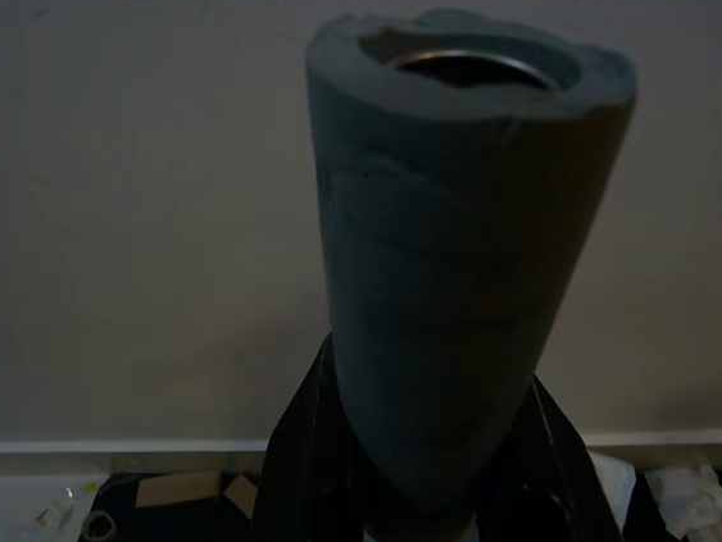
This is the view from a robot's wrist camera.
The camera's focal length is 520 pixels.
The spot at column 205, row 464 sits 80.8cm from the camera.
